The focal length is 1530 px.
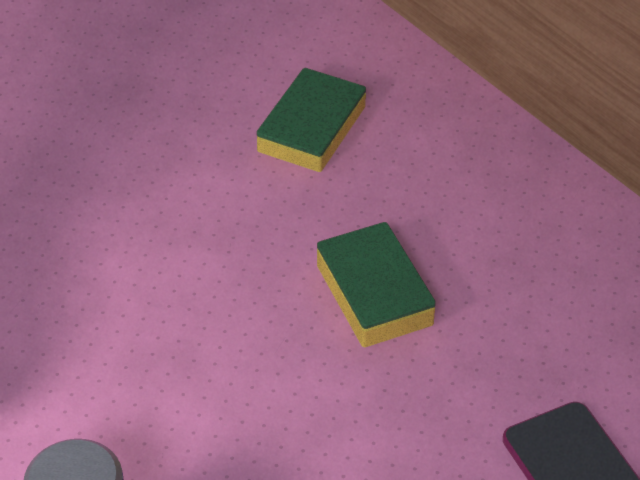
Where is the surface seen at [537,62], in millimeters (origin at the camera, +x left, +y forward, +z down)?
(-199, 1397, -162)

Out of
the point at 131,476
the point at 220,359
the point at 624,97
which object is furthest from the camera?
the point at 624,97

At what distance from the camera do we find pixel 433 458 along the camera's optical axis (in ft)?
3.852

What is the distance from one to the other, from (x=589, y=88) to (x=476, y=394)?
1.028 ft

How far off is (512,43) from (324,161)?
0.209 metres

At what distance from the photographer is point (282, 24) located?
153.3cm

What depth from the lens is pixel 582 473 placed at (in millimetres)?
1155

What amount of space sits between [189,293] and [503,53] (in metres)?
0.386

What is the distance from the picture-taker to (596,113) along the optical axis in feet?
4.470

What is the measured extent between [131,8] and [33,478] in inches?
26.13

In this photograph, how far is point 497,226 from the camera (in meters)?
1.343

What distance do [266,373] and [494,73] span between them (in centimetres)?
41.0

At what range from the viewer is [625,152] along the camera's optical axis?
1.355 m

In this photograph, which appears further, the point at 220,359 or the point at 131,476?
the point at 220,359

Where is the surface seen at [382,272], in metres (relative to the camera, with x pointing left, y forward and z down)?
(-0.052, 1.264, 0.027)

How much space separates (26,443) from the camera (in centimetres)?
118.2

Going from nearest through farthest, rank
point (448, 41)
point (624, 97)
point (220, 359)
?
point (220, 359) → point (624, 97) → point (448, 41)

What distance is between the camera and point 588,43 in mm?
1326

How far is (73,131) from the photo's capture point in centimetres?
142.4

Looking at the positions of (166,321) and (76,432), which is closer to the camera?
(76,432)

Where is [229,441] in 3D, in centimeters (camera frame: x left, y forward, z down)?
(7.0, 118.4, 15.6)

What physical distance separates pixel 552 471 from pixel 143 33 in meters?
0.635

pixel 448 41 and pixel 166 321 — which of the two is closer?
pixel 166 321
